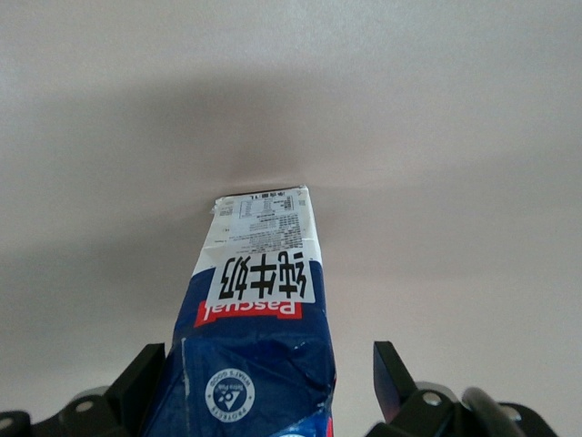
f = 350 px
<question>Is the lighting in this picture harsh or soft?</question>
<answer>The lighting is soft and rather dim, with blurry-edged shadows.</answer>
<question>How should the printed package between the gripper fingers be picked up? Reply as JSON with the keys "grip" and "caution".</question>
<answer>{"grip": "close both fingers evenly on its opposite sides", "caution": "squeeze gently so the package isn't crushed or punctured"}</answer>
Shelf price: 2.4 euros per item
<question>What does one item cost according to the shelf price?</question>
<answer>One item costs 2.4 euros.</answer>
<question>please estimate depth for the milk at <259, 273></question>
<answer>16.4 centimetres, roughly.</answer>
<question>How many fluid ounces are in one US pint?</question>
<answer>16 fluid ounces</answer>
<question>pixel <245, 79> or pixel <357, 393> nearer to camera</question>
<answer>Looks like pixel <245, 79>.</answer>
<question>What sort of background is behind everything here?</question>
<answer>A plain, pale greyish surface</answer>
